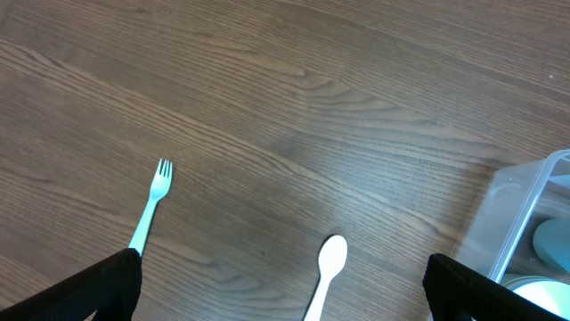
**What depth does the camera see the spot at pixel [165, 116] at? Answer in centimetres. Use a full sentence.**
In camera coordinates, the spot at pixel [165, 116] has a depth of 40.6 cm.

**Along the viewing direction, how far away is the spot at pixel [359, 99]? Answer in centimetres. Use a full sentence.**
Measured from the camera, the spot at pixel [359, 99] is 38.7 cm away.

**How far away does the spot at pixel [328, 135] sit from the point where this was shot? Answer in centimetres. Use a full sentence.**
Seen from the camera, the spot at pixel [328, 135] lies at a depth of 38.5 cm.

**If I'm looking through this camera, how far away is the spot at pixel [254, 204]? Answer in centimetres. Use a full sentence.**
Measured from the camera, the spot at pixel [254, 204] is 38.3 cm away.

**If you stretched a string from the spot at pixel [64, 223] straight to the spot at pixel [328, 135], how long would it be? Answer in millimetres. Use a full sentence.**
Going straight from the spot at pixel [64, 223] to the spot at pixel [328, 135] covers 387 mm.

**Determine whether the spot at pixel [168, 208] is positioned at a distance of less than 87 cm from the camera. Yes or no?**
Yes.

